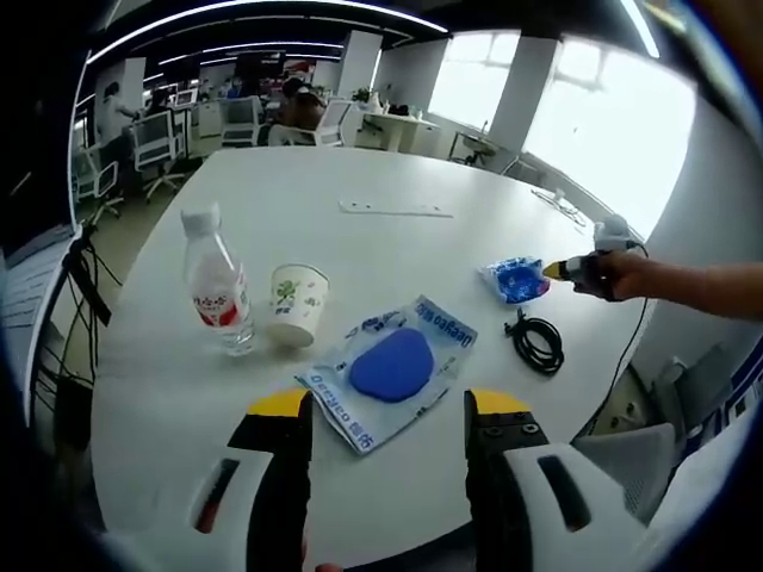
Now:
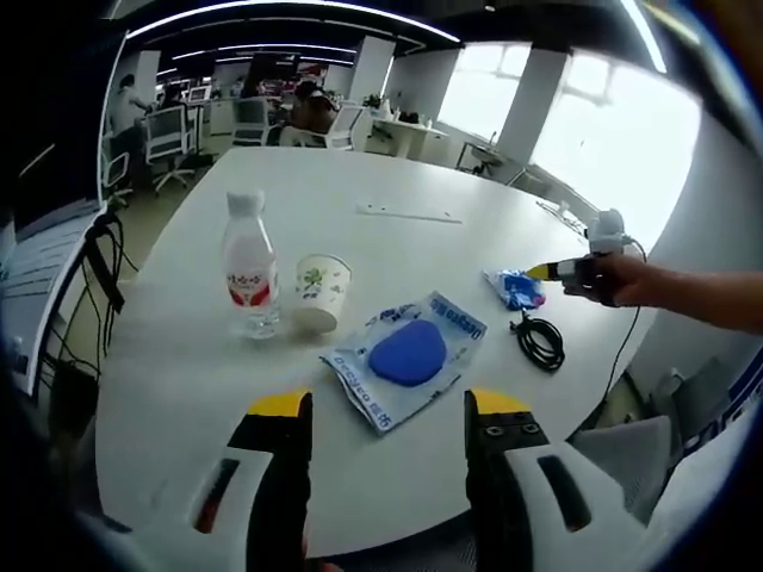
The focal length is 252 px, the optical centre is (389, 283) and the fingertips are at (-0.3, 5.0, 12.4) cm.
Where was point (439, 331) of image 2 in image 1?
[426, 340]
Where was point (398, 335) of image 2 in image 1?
[382, 346]
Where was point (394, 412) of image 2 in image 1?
[376, 431]
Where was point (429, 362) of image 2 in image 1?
[415, 375]
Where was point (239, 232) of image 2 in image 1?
[200, 252]
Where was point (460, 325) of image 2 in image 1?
[449, 332]
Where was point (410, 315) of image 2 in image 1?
[394, 323]
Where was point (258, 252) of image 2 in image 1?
[222, 269]
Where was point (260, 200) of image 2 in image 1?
[214, 217]
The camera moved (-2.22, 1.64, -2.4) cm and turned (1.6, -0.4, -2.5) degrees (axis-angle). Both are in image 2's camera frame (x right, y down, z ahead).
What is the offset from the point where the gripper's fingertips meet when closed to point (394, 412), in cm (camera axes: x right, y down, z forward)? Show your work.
Match in image 1: (376, 431)
Lens distortion: too large to triangulate
Depth by eye ~ 23.9 cm
Right of the camera ~ 0.5 cm
Down from the camera ~ 13.5 cm
Offset = (right, down, depth) - fingertips = (0.5, 13.5, 23.9) - (-0.3, 5.0, 12.4) = (0.8, 8.5, 11.5) cm
If I closed now, would that point be between the fingertips? no
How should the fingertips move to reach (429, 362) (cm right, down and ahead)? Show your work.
Match in image 1: (415, 375)
Lens distortion: small
Without the rotation = (415, 375) rotated by (-1.6, 0.4, 2.5) degrees = (413, 384)
Disparity in y = 384 - 362 = 22 px
Pixels from centre = 384 - 283 = 101 px
Depth = (focal length * move down - pixels from centre * move ahead) / disparity = (252 * 1.64 - 101 * (-2.4)) / 22 = (413.28 - (-242.4)) / 22 = 655.68 / 22 = 29.8 cm
Right of the camera ~ 5.0 cm
Down from the camera ~ 9.8 cm
Offset = (right, down, depth) - fingertips = (5.0, 9.8, 29.8) - (-0.3, 5.0, 12.4) = (5.3, 4.8, 17.4) cm
If I closed now, would that point be between the fingertips? no
